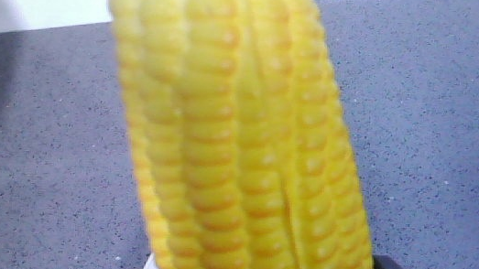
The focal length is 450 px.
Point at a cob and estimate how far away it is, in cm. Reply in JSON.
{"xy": [245, 169], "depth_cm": 8.3}
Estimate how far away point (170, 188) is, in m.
0.085
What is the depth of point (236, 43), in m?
0.079
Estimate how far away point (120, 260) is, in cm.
41.8
